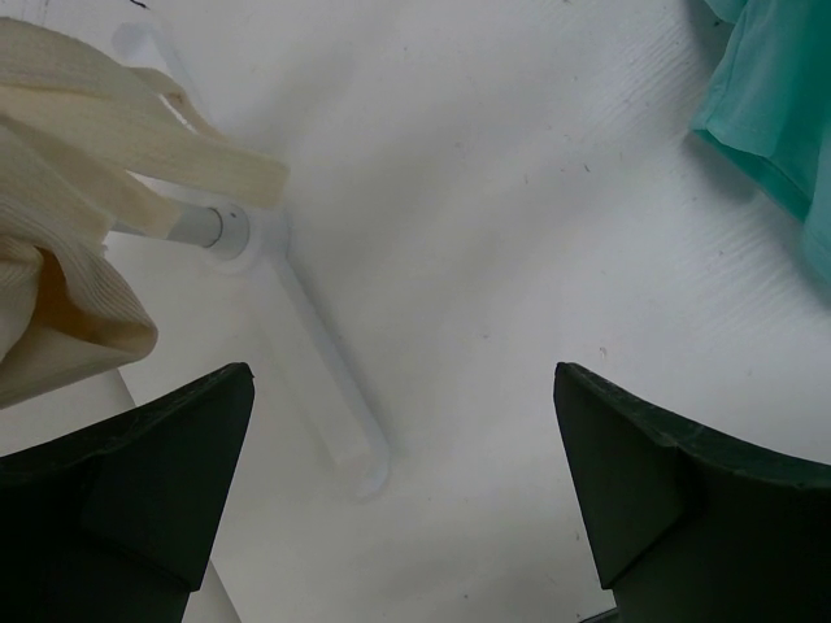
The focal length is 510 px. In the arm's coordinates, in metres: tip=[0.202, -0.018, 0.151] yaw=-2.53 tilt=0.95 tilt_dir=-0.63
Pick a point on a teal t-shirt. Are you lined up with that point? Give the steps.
Teal t-shirt: at (762, 113)
Where the gripper would land if lowered vertically: (516, 345)
Gap right in the image ~ 0.109 m
Gap up in the image ~ 0.097 m
Image right, in the arm's axes = (cos(yaw), sin(yaw)) = (cos(-2.53), sin(-2.53)) = (-0.819, -0.574)
Image up, in the arm's axes = (-sin(yaw), cos(yaw)) = (0.574, -0.819)
Move = gap right * image right + gap up * image up = 0.109 * (-0.819, -0.574) + 0.097 * (0.574, -0.819) = (-0.034, -0.142) m
New position = tip + move = (0.202, -0.018) + (-0.034, -0.142) = (0.168, -0.160) m
Distance to move = sqrt((-0.034)**2 + (-0.142)**2) = 0.146 m
Lined up (within 0.02 m)? 0.146 >= 0.02, so no
